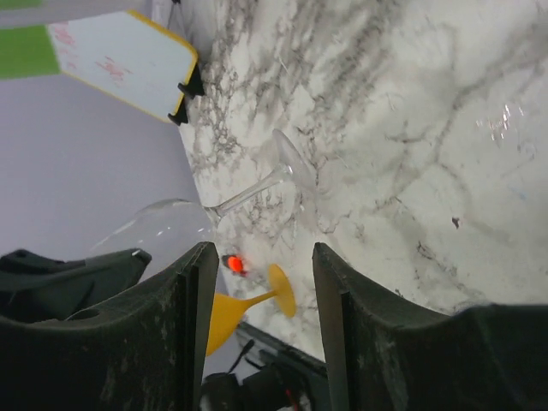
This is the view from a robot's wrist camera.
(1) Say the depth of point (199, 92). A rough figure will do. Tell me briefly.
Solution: The camera is 53cm from point (199, 92).
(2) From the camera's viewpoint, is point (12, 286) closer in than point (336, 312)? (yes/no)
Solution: no
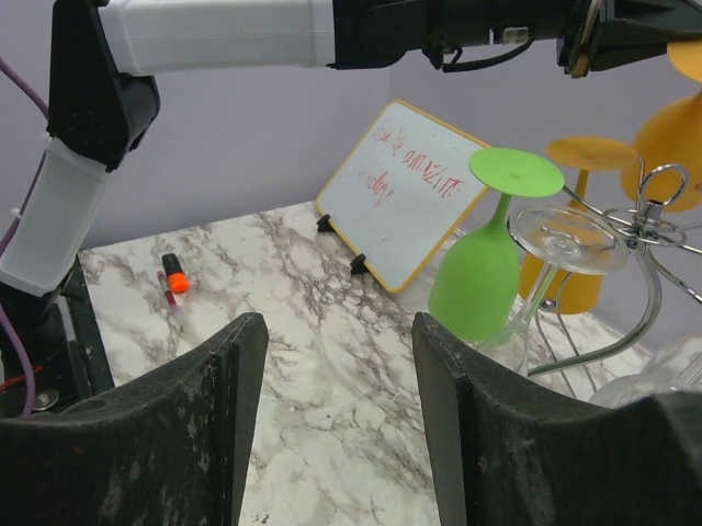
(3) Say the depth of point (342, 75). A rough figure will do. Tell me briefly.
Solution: The camera is 93cm from point (342, 75).
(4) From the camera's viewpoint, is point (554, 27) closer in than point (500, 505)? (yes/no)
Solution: no
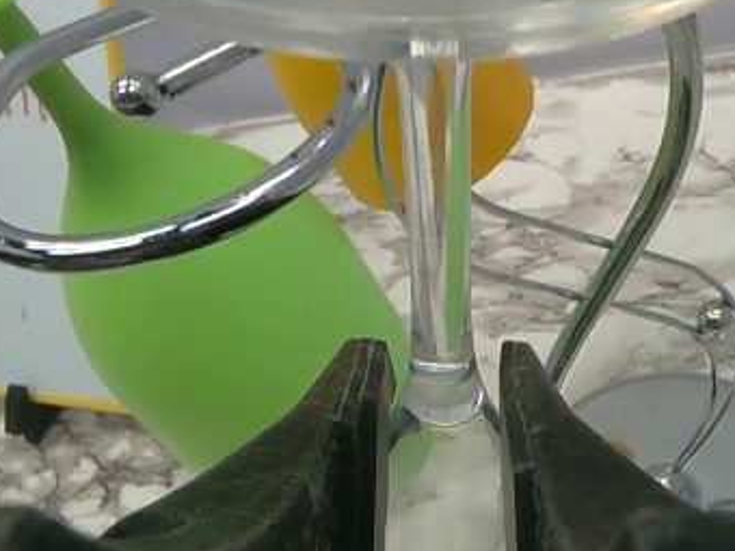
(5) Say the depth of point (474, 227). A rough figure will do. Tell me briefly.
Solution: The camera is 55cm from point (474, 227).
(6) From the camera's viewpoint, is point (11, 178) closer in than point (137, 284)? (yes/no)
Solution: no
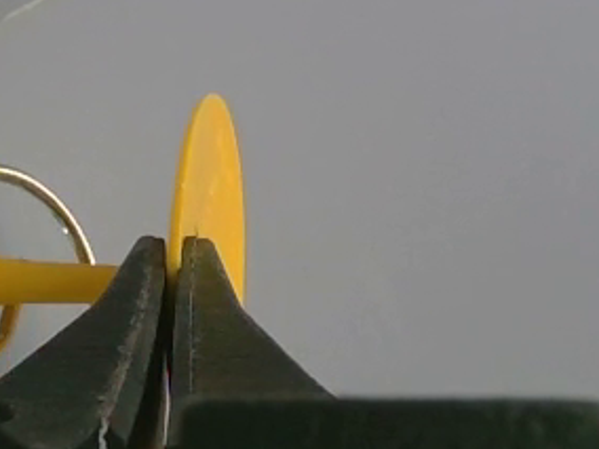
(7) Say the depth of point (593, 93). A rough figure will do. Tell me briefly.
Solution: The camera is 56cm from point (593, 93).
